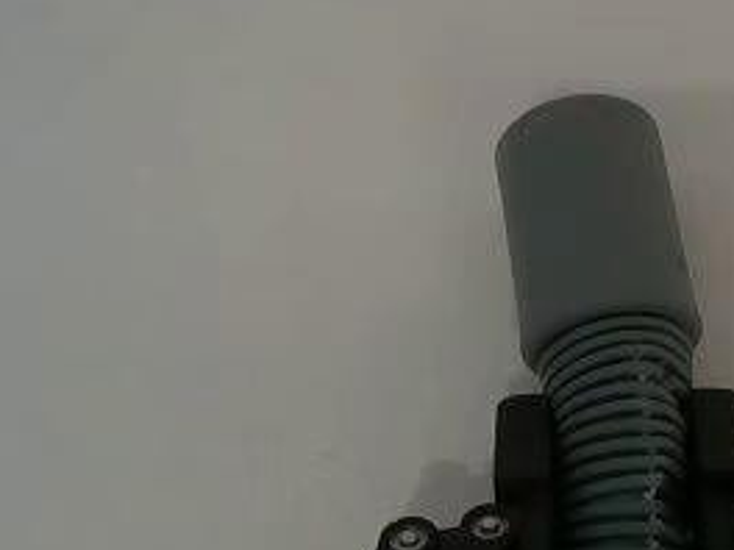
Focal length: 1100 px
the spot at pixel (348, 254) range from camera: 21.2cm
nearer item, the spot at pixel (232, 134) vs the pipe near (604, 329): The pipe near (604, 329)
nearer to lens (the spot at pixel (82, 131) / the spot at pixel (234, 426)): The spot at pixel (234, 426)
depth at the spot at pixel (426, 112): 21.9cm
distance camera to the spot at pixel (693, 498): 15.6cm
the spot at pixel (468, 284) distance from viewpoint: 20.2cm
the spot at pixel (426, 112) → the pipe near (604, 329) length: 7.0cm
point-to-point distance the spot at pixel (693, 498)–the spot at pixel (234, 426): 8.6cm
